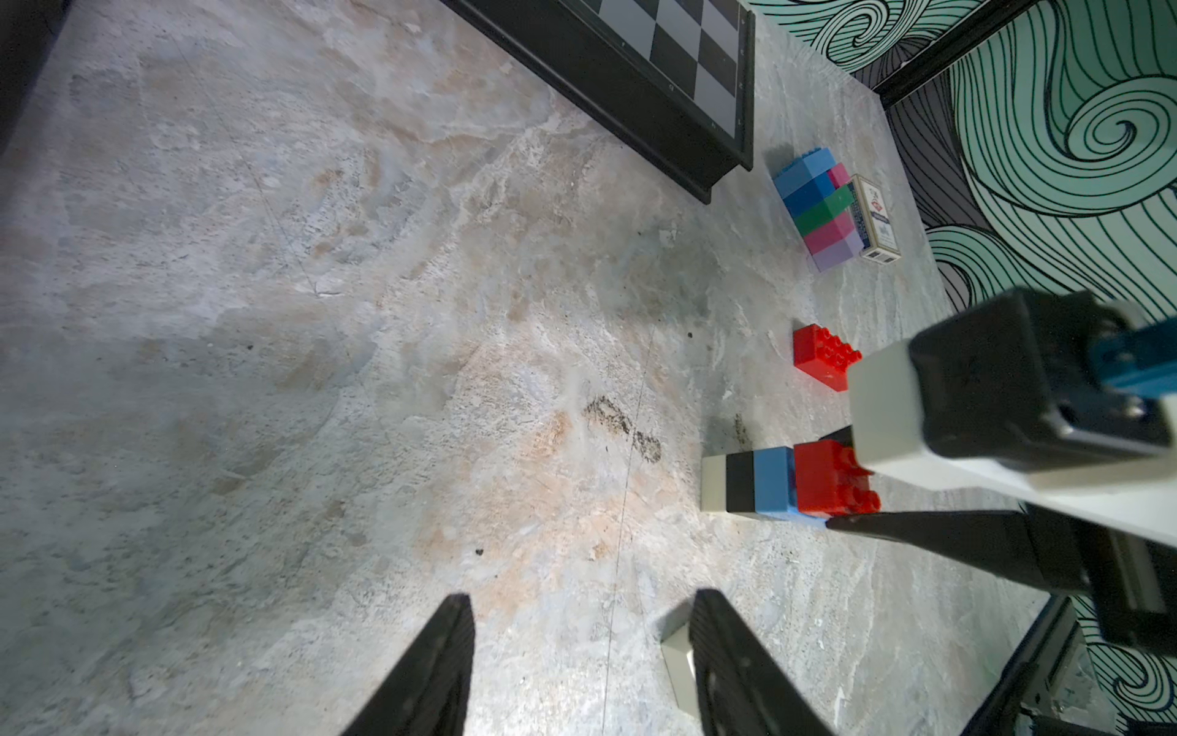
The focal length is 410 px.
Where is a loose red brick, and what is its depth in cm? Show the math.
Position in the image: (822, 354)
Edges: (811, 376), (835, 335)
Apparent size = sqrt((835 - 811)^2 + (376 - 335)^2) = 48 px
Actual size: about 3.7 cm
Distance from the camera = focal length * actual size / apparent size = 410 * 3.7 / 48 = 31.6 cm
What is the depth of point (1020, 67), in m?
0.572
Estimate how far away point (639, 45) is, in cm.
26.6
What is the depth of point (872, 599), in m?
0.322
